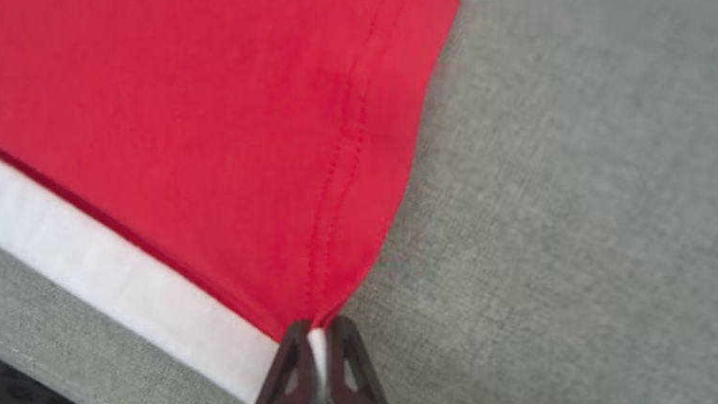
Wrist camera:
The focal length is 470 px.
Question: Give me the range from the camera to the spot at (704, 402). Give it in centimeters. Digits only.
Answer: 12.5

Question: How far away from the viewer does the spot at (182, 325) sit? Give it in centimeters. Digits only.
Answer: 12.5

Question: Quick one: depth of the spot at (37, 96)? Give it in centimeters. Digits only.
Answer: 15.0

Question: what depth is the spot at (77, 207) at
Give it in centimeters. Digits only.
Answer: 14.6

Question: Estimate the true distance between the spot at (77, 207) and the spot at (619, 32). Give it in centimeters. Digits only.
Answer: 16.5

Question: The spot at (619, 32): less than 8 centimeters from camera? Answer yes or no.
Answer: No.

